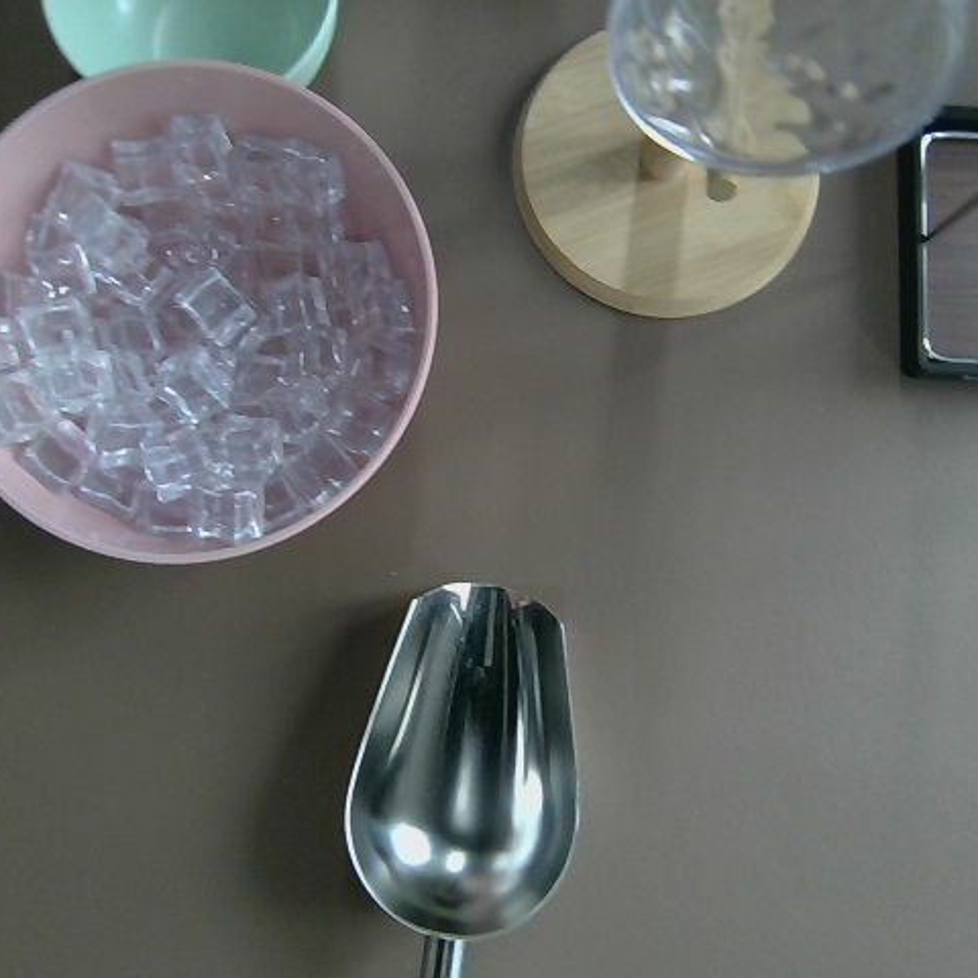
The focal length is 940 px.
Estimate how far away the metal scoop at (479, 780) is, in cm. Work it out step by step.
Physical span ≈ 9.6 cm
Edges: (351, 780), (575, 780)
Apparent span = 575 - 351 = 224 px
Distance = focal length * physical span / apparent span = 940 * 9.6 / 224 = 40.3 cm
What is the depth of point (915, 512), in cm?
44.8
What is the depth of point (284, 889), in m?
0.427
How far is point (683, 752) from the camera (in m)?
0.435
